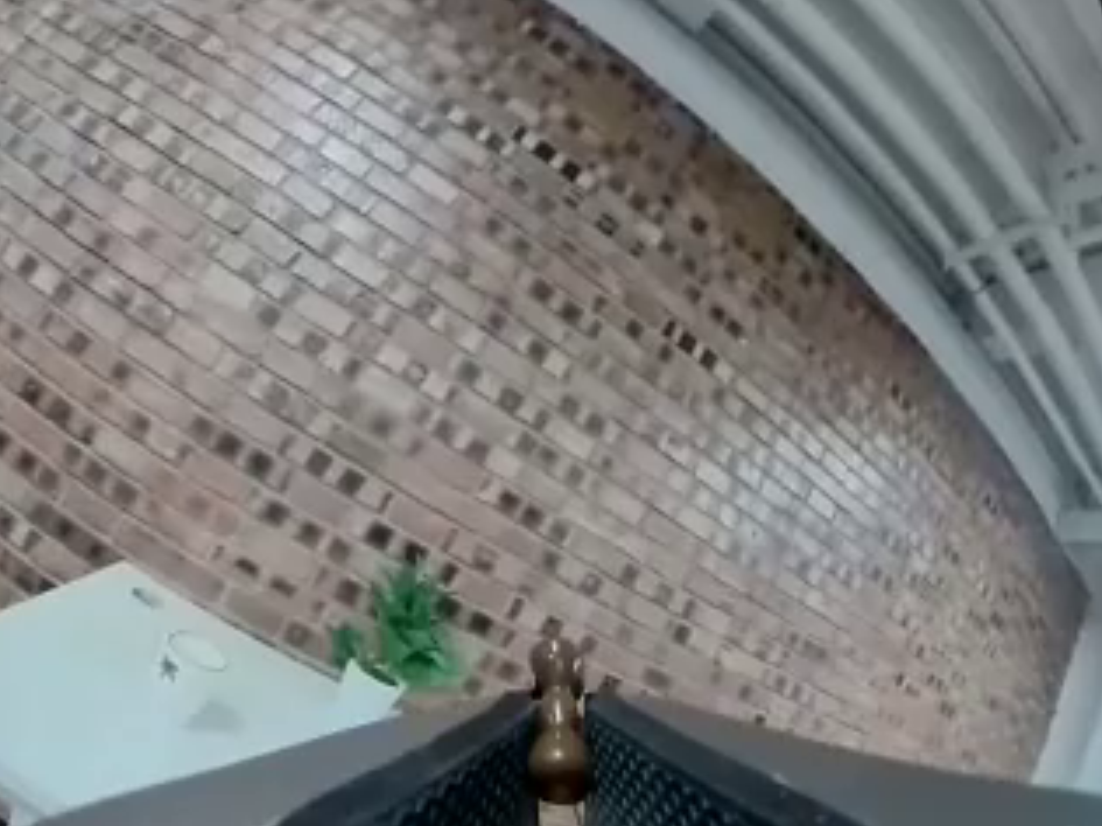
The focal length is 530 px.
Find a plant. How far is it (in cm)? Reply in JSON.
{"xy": [407, 652], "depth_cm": 83.0}
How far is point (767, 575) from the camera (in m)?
1.295
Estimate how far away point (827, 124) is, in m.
1.393
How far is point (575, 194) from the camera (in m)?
1.145
